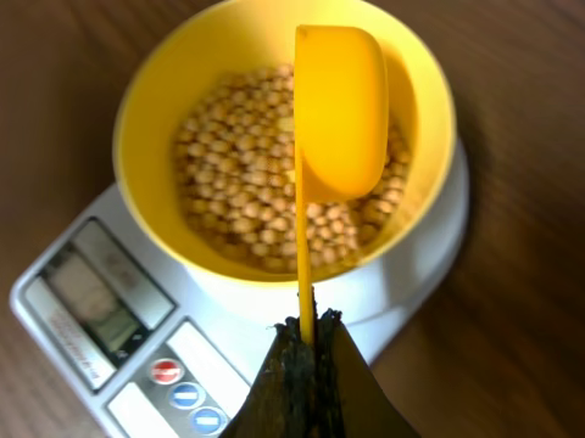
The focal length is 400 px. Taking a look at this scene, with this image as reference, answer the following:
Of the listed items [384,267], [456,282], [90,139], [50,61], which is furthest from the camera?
[50,61]

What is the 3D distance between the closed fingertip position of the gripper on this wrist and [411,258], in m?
0.086

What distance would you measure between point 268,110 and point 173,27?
0.438 feet

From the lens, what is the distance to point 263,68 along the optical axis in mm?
181

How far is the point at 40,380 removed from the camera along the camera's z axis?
201 millimetres

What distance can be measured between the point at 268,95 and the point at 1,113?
0.189 m

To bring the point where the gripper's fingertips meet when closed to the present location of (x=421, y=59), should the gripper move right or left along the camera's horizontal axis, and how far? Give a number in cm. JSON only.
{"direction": "right", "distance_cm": 4.5}

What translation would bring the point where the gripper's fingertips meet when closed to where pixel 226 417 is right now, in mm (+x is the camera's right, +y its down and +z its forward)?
(-30, 51, 74)

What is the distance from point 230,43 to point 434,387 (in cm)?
18.1

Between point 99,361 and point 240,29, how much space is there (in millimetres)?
162

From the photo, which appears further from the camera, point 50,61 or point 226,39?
point 50,61

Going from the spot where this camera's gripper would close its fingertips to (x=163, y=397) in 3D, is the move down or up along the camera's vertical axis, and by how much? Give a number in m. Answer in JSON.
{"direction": "down", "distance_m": 0.045}

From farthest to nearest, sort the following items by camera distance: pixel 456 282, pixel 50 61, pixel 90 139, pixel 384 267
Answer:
1. pixel 50 61
2. pixel 90 139
3. pixel 456 282
4. pixel 384 267

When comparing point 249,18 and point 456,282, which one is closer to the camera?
point 249,18

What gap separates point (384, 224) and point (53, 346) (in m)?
0.165

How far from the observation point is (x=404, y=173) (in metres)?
0.166

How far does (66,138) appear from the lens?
24.3cm

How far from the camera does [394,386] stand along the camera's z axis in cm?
18.4

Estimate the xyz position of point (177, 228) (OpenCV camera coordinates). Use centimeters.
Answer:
(-4.5, 0.4, 15.6)

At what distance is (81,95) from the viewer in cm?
25.2

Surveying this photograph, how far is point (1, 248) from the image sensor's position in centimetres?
22.4

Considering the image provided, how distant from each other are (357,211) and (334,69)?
0.063 m

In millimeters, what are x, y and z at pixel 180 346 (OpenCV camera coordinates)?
(-50, 57, 179)

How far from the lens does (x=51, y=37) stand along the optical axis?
0.881 ft

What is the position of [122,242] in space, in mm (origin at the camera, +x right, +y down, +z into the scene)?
(-83, 12, 195)

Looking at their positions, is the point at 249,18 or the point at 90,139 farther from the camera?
the point at 90,139

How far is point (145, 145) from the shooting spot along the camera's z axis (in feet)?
0.534
